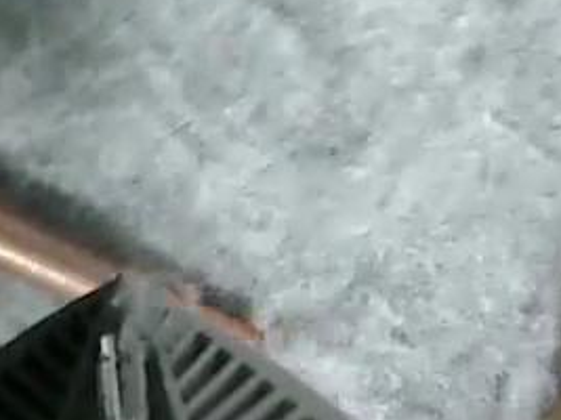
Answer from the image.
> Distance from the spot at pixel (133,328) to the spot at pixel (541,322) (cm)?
11.9cm
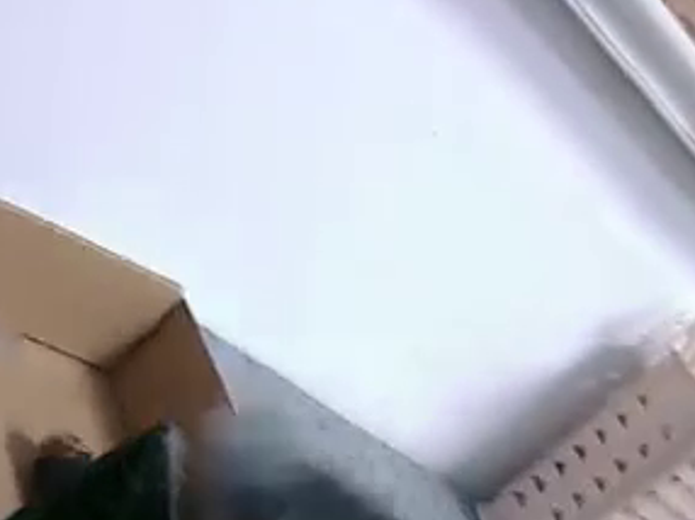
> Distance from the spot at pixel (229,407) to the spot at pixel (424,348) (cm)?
23.4cm
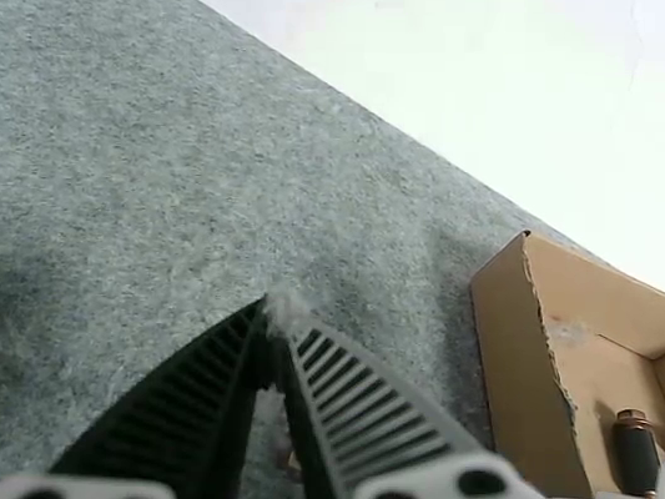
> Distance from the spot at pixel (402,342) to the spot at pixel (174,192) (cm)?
14.1cm
